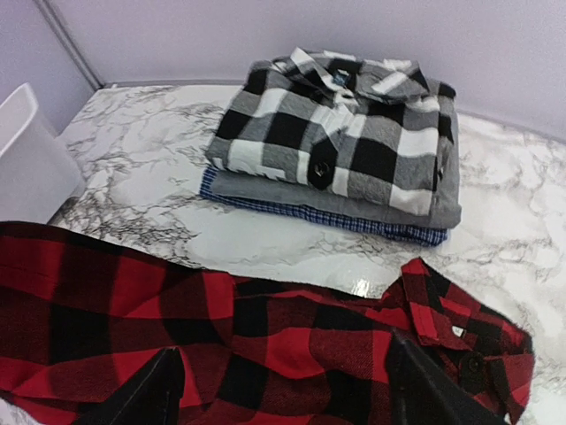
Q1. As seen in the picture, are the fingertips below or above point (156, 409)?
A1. above

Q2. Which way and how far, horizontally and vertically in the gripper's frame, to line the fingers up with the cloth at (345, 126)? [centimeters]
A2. right by 6.4 cm, up by 3.9 cm

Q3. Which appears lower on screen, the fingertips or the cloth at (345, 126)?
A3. the fingertips

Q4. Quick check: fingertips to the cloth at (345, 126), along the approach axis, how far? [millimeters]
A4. 212 mm

